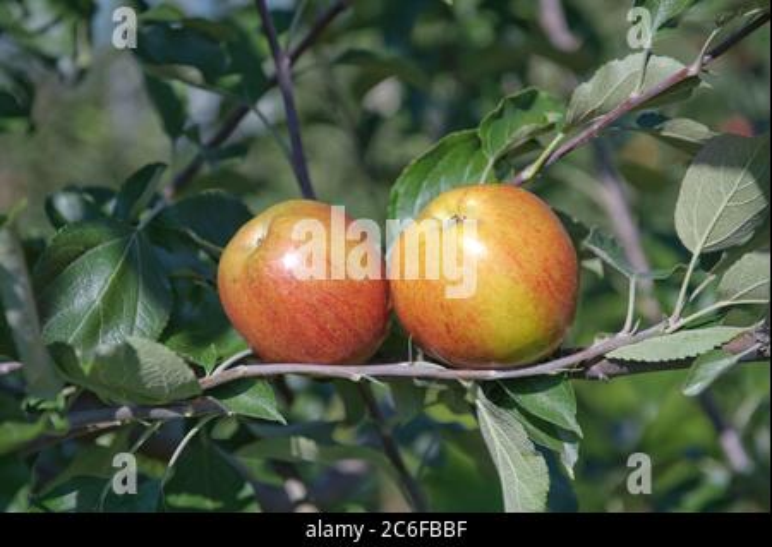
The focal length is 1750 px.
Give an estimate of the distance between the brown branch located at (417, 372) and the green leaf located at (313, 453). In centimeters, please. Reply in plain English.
I get 15.1cm.
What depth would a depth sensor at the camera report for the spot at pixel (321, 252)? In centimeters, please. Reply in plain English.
The depth is 67.0cm.
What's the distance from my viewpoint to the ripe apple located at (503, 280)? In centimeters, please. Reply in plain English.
65.1cm.
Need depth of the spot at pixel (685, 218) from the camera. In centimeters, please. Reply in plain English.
Estimated at 67.9cm.
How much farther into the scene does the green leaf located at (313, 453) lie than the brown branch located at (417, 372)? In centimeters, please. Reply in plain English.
by 13.6cm
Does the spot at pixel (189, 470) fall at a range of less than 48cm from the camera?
No.
